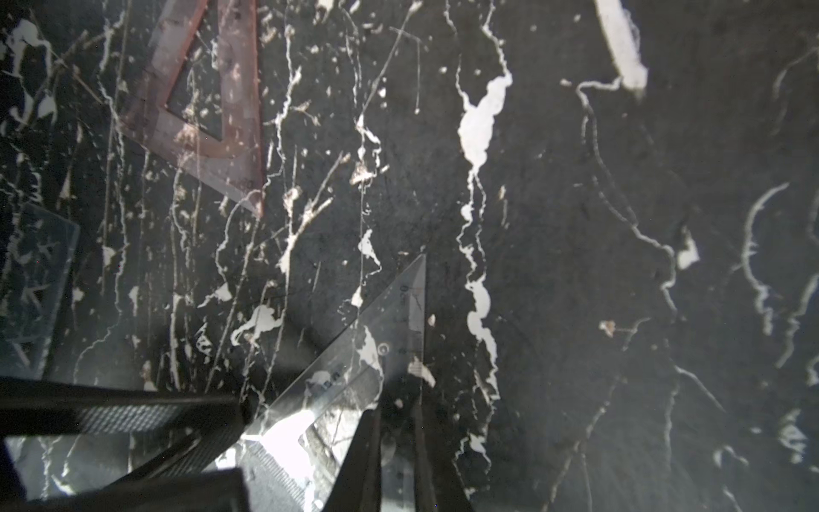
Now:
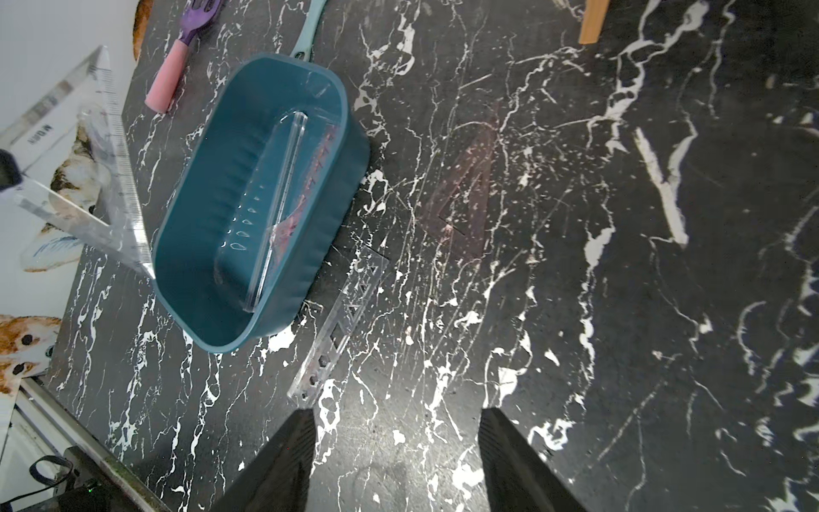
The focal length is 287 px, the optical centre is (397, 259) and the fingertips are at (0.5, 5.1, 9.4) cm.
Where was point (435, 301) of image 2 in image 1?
[188, 297]
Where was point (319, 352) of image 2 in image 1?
out of view
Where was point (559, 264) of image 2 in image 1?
[414, 174]
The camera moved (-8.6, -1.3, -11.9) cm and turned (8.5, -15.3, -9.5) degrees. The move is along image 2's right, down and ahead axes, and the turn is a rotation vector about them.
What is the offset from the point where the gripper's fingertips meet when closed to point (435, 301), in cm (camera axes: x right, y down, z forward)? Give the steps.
Match in image 1: (188, 297)
Lens distortion: small
Corrected for the turn = (188, 297) rotated by (-8.5, 15.3, 9.5) degrees = (279, 308)
Shift in x = 279 − 435 = -156 px
Pixels from centre = 279 − 397 = -118 px
Depth = (focal length × move right − pixels from centre × move ahead) ÷ shift = (287 × (-8.6) − (-118) × (-11.9)) ÷ (-156) = (-2468.2 − 1404.2) ÷ (-156) = -3872.4 ÷ (-156) = 24.8 cm
Right of the camera ≈ 3.3 cm
Down from the camera ≈ 3.3 cm
Offset = (right, down, depth) − fingertips = (3.3, 3.3, 24.8) − (0.5, 5.1, 9.4) = (2.8, -1.8, 15.4) cm
Would the fingertips close on that exact spot? no
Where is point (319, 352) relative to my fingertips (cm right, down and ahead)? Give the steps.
Match in image 1: out of view, so can't triangulate
Depth by eye ≈ 28.1 cm
Right of the camera ≈ -7.6 cm
Down from the camera ≈ 8.5 cm
Offset = (right, down, depth) − fingertips = (-7.6, 8.5, 28.1) − (0.5, 5.1, 9.4) = (-8.1, 3.4, 18.7) cm
Would the fingertips close on that exact spot? no
